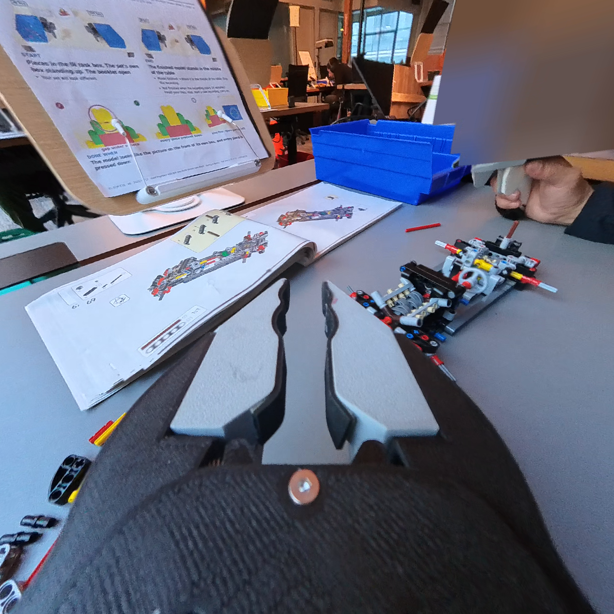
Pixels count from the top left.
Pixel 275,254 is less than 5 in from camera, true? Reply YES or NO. NO.
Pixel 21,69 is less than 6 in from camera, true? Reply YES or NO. NO.
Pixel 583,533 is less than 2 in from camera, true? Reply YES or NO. NO.
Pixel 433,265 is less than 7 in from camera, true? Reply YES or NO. NO.
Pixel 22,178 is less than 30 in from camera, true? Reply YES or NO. NO.
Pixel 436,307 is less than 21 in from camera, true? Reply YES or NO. YES.
